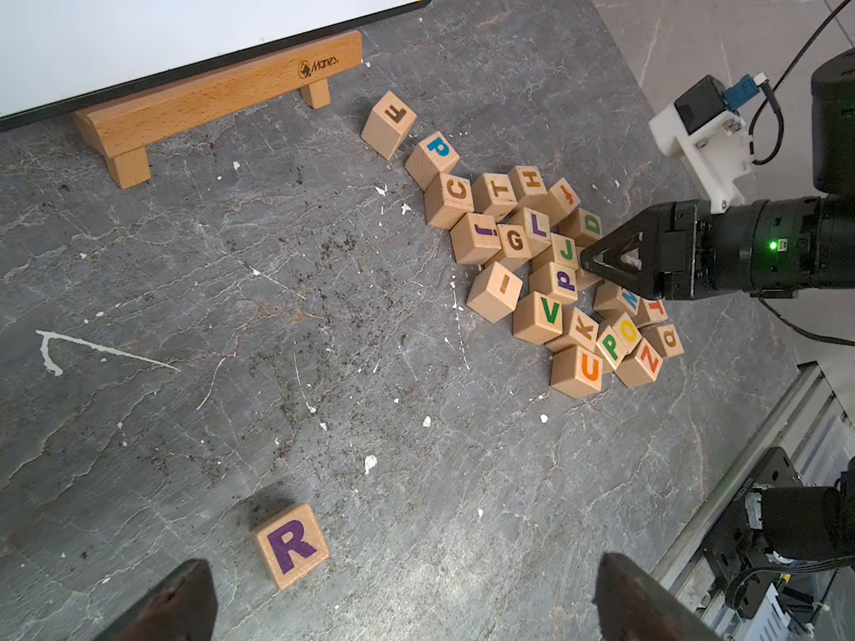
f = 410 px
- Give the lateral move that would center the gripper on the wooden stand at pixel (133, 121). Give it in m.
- 0.140 meters left.
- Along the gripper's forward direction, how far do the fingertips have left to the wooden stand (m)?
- 0.178 meters.
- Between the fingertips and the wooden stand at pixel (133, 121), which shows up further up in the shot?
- The wooden stand at pixel (133, 121).
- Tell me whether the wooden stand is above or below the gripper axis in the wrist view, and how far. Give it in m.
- 0.092 meters up.
